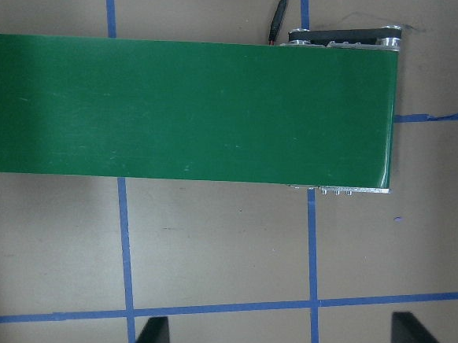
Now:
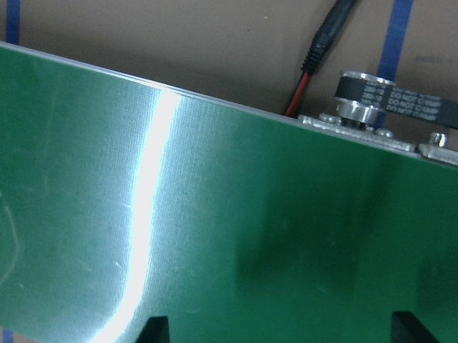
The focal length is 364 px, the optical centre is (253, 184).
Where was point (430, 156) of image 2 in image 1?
[329, 46]
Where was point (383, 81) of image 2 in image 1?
[307, 30]
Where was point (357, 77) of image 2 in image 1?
[296, 31]
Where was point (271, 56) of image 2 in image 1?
[253, 37]
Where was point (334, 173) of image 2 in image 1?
[299, 61]
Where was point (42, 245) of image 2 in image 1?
[176, 128]
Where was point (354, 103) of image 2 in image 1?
[297, 40]
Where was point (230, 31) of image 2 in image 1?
[231, 29]
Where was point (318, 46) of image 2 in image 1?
[274, 27]
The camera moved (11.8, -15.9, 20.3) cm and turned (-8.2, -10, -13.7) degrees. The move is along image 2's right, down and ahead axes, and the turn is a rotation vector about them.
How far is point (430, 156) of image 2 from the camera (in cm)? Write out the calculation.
In image 1: (329, 46)
Lens distortion: small
Corrected for the turn = (329, 46) rotated by (8.2, 10, 13.7) degrees = (448, 5)
Shift in y = 5 - 156 = -151 px
Pixels from centre = 5 - 184 = -179 px
Depth = (focal length * move down - pixels from centre * move ahead) / shift = (364 * (-15.9) - (-179) * 20.3) / (-151) = (-5787.6 - (-3633.7)) / (-151) = -2153.9 / (-151) = 14.3 cm
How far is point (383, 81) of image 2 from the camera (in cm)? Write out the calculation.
In image 1: (307, 30)
Lens distortion: small
Corrected for the turn = (307, 30) rotated by (8.2, 10, 13.7) degrees = (428, -18)
Shift in y = -18 - 81 = -99 px
Pixels from centre = -18 - 184 = -202 px
Depth = (focal length * move down - pixels from centre * move ahead) / shift = (364 * (-15.9) - (-202) * 20.3) / (-99) = (-5787.6 - (-4100.6)) / (-99) = -1687 / (-99) = 17.0 cm
